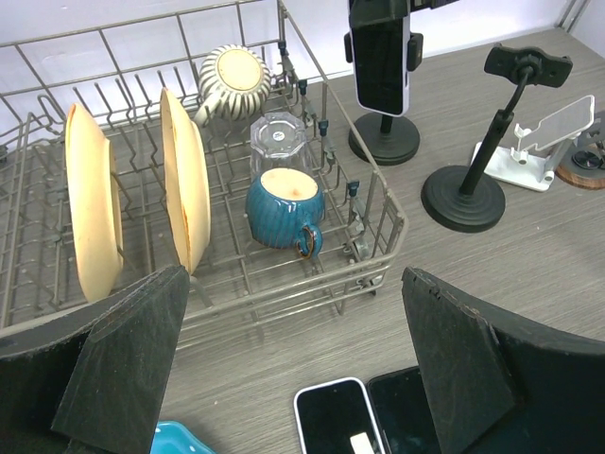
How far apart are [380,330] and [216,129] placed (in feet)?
1.289

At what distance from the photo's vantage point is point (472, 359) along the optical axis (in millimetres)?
90

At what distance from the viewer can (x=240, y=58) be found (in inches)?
19.77

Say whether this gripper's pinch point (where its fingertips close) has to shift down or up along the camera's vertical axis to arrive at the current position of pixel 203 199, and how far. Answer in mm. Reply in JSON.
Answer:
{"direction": "up", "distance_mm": 45}

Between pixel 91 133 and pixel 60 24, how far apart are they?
1.044 ft

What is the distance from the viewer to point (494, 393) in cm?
8.0

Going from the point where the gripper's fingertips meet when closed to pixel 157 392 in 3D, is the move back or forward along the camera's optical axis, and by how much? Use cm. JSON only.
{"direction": "back", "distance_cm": 3.3}

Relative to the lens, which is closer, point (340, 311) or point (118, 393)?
point (118, 393)

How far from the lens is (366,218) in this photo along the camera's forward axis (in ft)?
1.344

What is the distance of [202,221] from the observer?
0.331 m

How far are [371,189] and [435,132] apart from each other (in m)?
0.302

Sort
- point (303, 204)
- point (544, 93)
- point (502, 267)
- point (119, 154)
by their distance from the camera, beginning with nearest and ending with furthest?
point (303, 204), point (502, 267), point (119, 154), point (544, 93)

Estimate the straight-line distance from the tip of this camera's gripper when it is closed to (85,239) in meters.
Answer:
0.223

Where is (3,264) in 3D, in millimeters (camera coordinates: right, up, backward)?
(-396, -47, -484)

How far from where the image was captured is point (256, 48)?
621 mm

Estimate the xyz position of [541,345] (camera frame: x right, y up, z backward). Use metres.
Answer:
(0.044, -0.021, -0.068)

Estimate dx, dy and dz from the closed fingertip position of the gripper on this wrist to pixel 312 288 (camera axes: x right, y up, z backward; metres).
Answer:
(0.011, -0.031, -0.154)

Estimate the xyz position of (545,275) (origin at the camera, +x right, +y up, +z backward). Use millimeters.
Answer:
(300, -58, -454)

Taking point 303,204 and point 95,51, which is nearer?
point 303,204

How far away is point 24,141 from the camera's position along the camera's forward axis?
604 millimetres

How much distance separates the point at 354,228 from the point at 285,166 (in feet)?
0.440

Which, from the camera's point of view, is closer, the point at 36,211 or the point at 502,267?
the point at 502,267

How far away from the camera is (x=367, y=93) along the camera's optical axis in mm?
487

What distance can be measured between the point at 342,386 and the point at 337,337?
0.184 ft

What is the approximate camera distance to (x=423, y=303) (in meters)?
0.124

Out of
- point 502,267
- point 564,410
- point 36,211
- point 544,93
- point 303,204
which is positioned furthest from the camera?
point 544,93

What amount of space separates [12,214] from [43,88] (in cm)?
19.6
